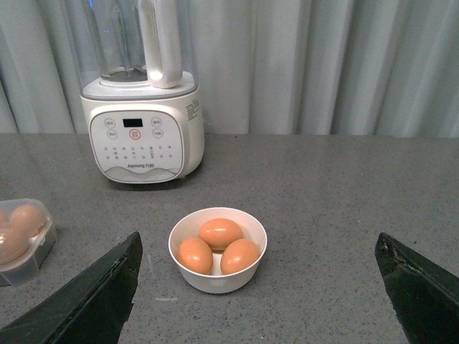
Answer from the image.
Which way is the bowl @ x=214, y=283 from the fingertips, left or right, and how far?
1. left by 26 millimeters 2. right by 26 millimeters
1. left by 26 millimeters
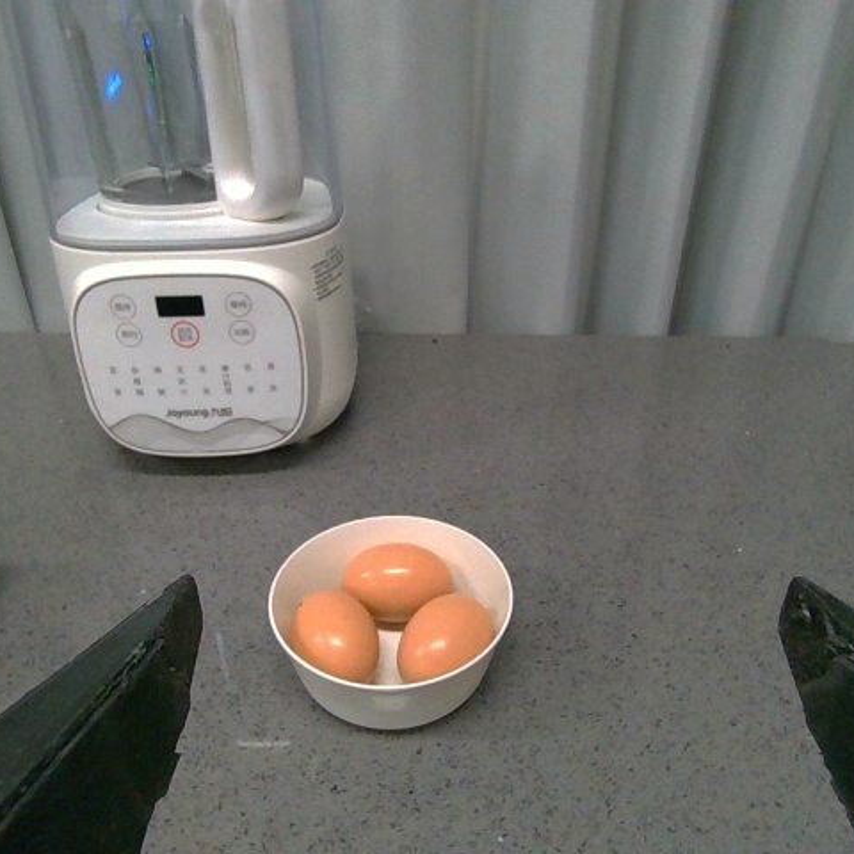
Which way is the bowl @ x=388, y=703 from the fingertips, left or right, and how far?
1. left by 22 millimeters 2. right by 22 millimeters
1. left by 22 millimeters
